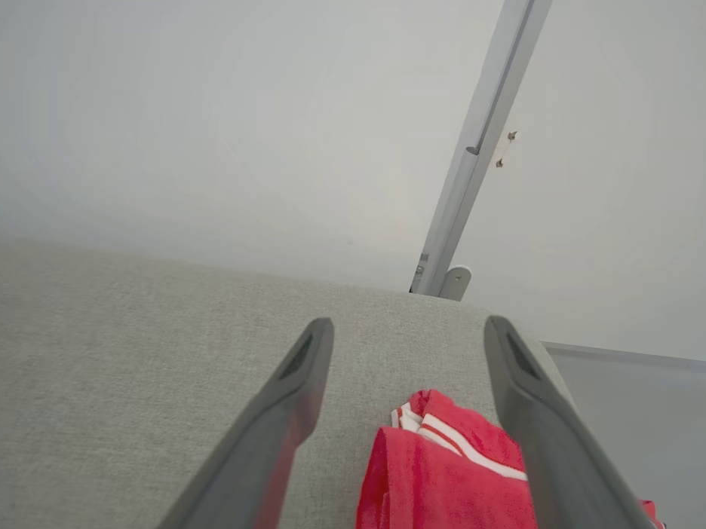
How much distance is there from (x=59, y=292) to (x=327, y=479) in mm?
274

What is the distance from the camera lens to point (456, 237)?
552 mm

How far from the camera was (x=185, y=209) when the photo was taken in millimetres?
500

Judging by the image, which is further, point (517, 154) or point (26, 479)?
point (517, 154)

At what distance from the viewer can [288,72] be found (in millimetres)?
396

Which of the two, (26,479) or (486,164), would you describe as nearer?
(26,479)

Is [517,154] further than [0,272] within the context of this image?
Yes

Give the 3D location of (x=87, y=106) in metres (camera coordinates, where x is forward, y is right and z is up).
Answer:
(0.413, -0.278, 0.167)

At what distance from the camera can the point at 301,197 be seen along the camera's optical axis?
0.497m

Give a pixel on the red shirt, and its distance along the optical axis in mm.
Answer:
(440, 475), 207 mm

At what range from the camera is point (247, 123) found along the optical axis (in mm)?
432

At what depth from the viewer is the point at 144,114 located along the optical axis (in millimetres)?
422

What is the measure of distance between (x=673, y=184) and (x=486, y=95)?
1.208ft

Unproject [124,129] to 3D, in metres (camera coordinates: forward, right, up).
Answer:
(0.431, -0.250, 0.149)

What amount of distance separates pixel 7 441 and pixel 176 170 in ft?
1.046

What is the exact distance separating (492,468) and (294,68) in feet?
1.323

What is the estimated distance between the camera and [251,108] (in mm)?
420

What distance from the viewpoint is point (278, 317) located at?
0.348 meters
